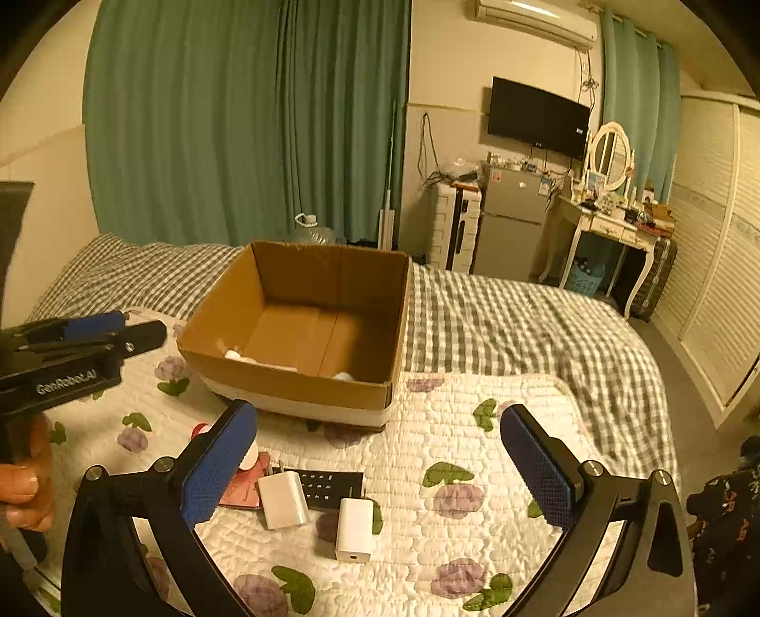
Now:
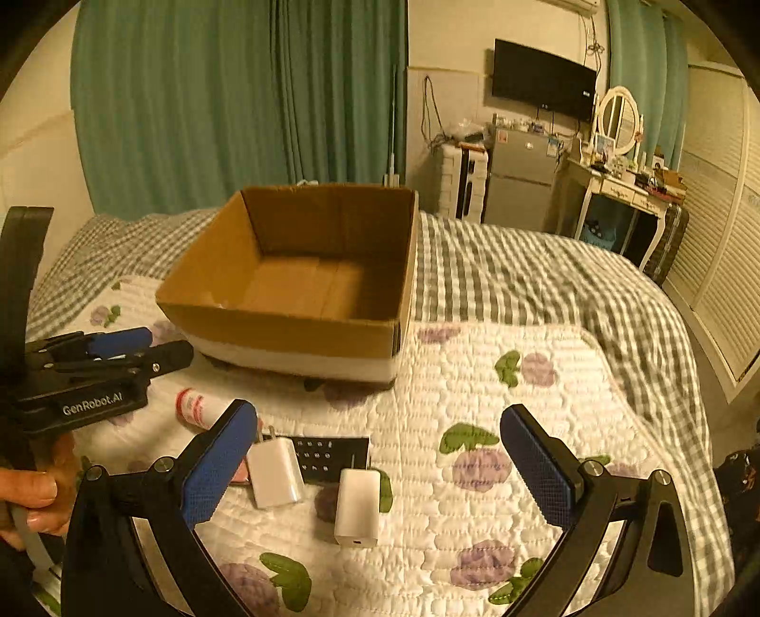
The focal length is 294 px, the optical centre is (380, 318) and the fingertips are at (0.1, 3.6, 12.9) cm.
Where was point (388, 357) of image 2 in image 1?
[381, 408]
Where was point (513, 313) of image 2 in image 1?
[493, 364]
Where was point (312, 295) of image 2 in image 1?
[313, 345]
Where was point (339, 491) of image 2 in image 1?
[339, 516]
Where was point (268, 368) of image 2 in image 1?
[274, 410]
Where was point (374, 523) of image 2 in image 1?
[367, 542]
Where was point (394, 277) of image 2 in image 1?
[389, 337]
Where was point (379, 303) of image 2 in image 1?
[374, 357]
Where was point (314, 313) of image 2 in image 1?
[316, 364]
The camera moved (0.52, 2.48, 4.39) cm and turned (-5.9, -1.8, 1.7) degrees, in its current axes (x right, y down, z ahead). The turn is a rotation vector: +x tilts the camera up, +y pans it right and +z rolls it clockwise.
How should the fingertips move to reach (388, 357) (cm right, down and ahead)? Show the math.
In image 1: (381, 408)
Lens distortion: too large to triangulate
Depth ~ 21.4 cm
Right of the camera = (x - centre x) * depth / focal length = (388 - 380) * 21.4 / 294 = 0.6 cm
Down from the camera = (y - centre y) * depth / focal length = (357 - 318) * 21.4 / 294 = 2.8 cm
From the fingertips = (right, down, depth) - fingertips = (0.6, 2.8, 21.4) - (0.1, 3.6, 12.9) = (0.5, -0.8, 8.5) cm
Between the fingers? no
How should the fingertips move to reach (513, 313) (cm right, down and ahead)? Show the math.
In image 1: (493, 364)
Lens distortion: too large to triangulate
Depth ~ 31.8 cm
Right of the camera ~ 15.6 cm
Down from the camera ~ -0.7 cm
From the fingertips = (right, down, depth) - fingertips = (15.6, -0.7, 31.8) - (0.1, 3.6, 12.9) = (15.5, -4.3, 18.9) cm
Between the fingers? no
